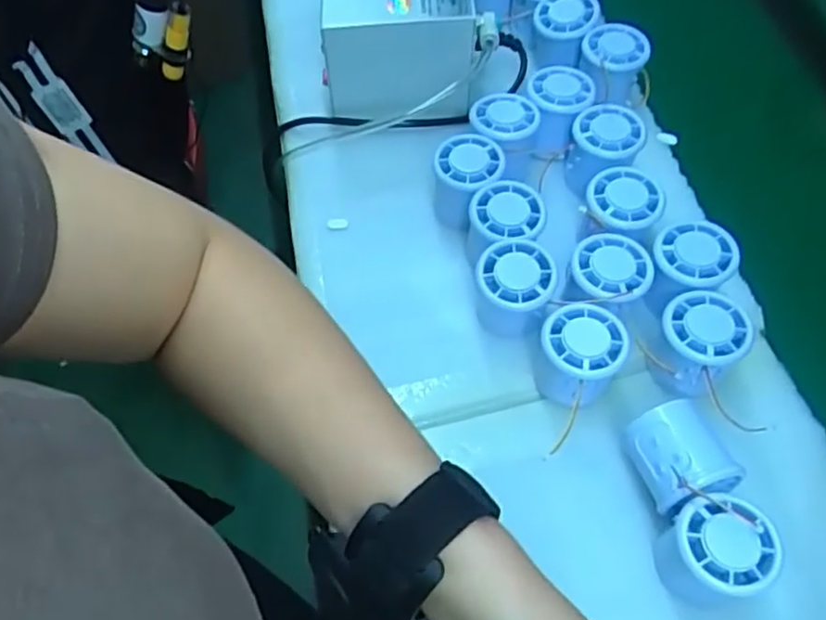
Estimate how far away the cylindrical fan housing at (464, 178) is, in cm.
55.9
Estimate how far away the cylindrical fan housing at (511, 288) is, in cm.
50.8
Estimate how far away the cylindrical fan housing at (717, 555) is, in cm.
40.7
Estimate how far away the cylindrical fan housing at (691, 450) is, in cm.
43.7
